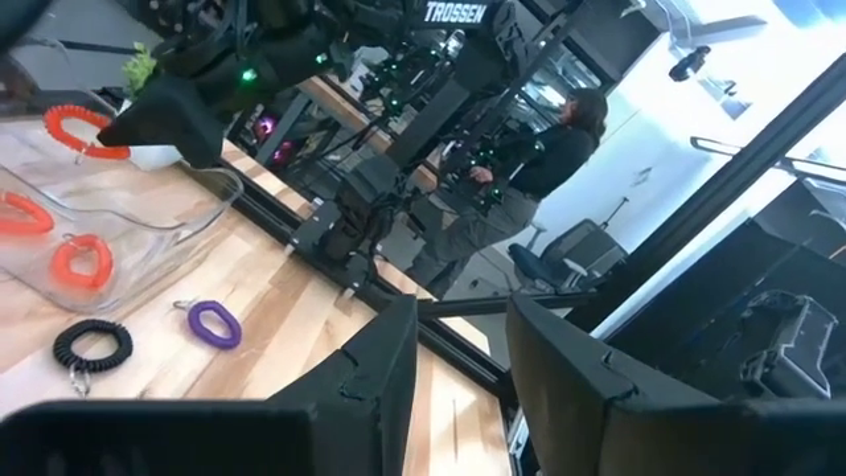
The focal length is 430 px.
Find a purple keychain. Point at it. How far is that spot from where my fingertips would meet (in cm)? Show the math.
Where the fingertips would meet: pixel (465, 317), depth ≈ 11.0 cm
Purple keychain: pixel (204, 306), depth ≈ 43.0 cm
Ahead = object depth − fingertip depth = 43.0 − 11.0 = 32.0 cm
Right of the fingertips ≈ -23.4 cm
Down from the fingertips ≈ 4.5 cm
Straight-line distance = √(ahead² + right² + down²) = √(32.0² + (-23.4)² + 4.5²) = 39.9 cm
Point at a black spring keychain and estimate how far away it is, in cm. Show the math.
Position in the image: (81, 365)
Opposite edges: (70, 327), (109, 369)
Span in pixels = √((109 − 70)² + (369 − 327)²) = 57 px
Real span ≈ 4.5 cm
Distance from the camera = focal length × real span ÷ span in pixels = 430 × 4.5 ÷ 57 = 33.9 cm
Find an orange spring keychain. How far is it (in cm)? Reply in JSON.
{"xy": [36, 225], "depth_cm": 37.4}
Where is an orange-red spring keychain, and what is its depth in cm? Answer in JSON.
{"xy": [83, 243], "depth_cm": 38.9}
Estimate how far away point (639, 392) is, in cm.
6.0
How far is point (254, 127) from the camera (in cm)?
240.4
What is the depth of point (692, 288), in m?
2.54
